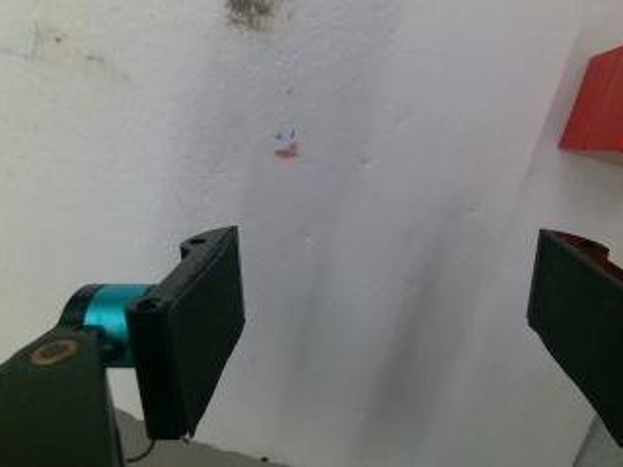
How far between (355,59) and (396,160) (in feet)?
0.127

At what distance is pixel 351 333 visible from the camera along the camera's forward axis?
0.170 metres

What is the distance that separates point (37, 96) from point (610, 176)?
21.8cm

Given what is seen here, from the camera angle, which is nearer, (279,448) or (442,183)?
(442,183)

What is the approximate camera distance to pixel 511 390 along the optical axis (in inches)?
6.41

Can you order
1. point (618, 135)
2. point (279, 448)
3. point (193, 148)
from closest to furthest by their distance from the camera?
point (618, 135) → point (193, 148) → point (279, 448)

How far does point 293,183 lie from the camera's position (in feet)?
0.532

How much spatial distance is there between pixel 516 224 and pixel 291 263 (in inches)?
3.42

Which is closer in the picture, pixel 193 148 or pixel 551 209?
pixel 551 209

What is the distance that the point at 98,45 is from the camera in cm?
16.6

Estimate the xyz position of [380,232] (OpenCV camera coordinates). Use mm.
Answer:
(27, 0, 160)

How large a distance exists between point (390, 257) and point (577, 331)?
0.085 m

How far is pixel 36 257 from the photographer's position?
7.44 inches

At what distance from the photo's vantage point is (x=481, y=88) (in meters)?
0.143

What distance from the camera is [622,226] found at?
143mm

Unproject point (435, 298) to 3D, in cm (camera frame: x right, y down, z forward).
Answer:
(4.8, 2.5, 16.1)

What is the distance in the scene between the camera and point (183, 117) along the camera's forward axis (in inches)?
6.50

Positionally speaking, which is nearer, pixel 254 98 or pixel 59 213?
pixel 254 98

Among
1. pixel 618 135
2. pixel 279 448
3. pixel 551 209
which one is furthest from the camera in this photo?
pixel 279 448

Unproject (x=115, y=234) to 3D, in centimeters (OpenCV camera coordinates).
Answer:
(-8.0, 0.0, 18.0)

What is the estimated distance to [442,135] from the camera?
0.149 m

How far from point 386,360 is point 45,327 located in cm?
15.0
